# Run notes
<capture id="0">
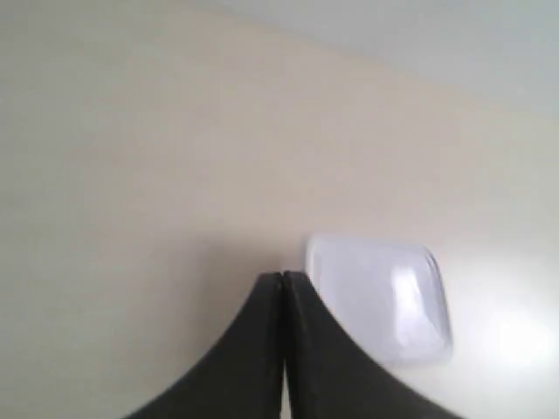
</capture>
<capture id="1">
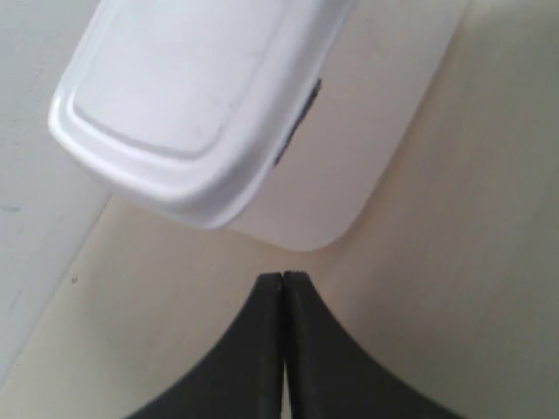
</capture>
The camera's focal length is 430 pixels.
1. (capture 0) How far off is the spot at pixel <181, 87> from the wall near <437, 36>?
39.7 centimeters
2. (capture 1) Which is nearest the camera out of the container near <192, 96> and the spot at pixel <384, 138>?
The container near <192, 96>
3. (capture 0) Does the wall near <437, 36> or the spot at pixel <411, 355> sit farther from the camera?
The wall near <437, 36>
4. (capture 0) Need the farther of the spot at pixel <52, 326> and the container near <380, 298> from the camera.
The container near <380, 298>
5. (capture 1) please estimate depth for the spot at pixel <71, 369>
21.5 centimeters
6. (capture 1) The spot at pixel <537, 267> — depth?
11.3 centimeters
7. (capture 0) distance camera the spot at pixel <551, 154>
89.4 centimeters
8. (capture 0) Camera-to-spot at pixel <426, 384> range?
49.4 centimeters
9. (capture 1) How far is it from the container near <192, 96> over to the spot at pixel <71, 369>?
16.6 centimeters
